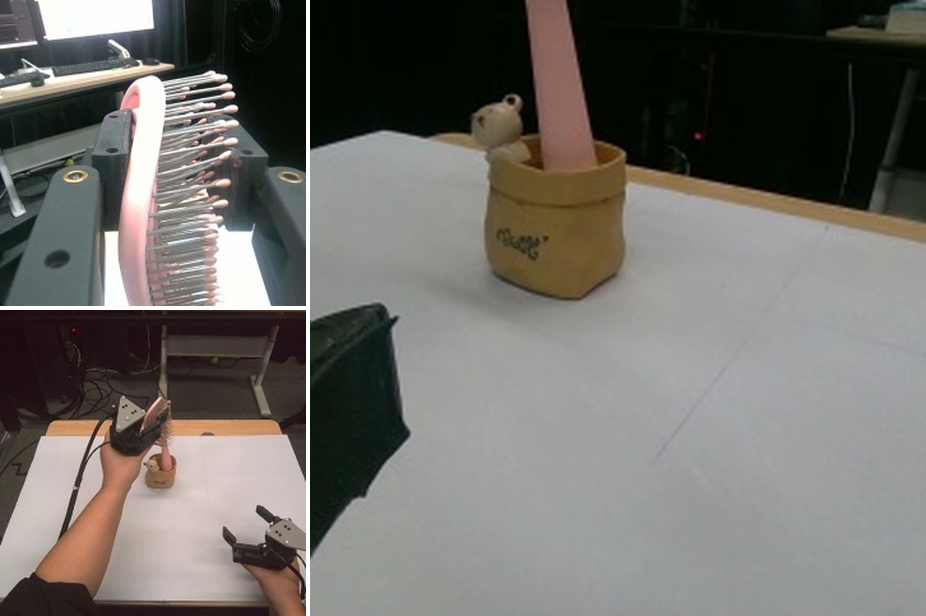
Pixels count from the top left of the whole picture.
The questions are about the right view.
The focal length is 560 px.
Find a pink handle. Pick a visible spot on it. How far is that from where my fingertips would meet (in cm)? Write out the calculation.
Where the fingertips would meet: at (669, 340), depth: about 11.2 cm
Pink handle: at (560, 91), depth: about 29.4 cm
Ahead = object depth - fingertip depth = 29.4 - 11.2 = 18.2 cm
Right of the fingertips: about -4.3 cm
Down from the fingertips: about -12.1 cm
Straight-line distance = sqrt(ahead^2 + right^2 + down^2) = sqrt(18.2^2 + (-4.3)^2 + (-12.1)^2) = 22.3 cm
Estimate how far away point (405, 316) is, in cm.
30.6
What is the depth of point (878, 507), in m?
0.200
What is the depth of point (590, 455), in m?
0.220
